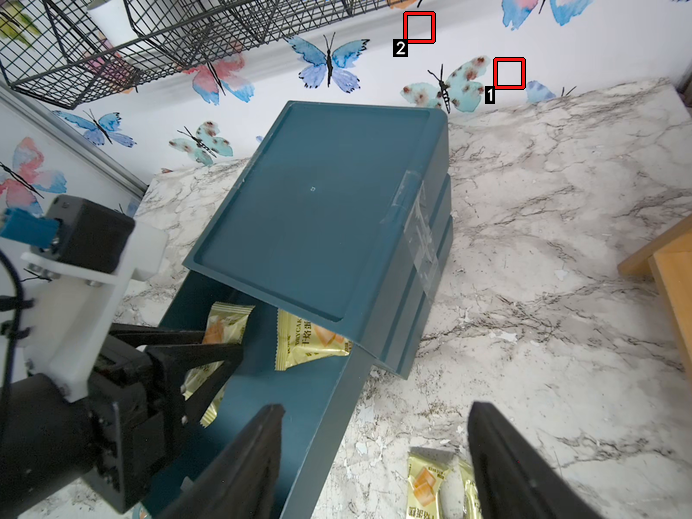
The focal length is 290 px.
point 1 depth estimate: 18.5 in.
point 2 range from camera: 17.3 in.
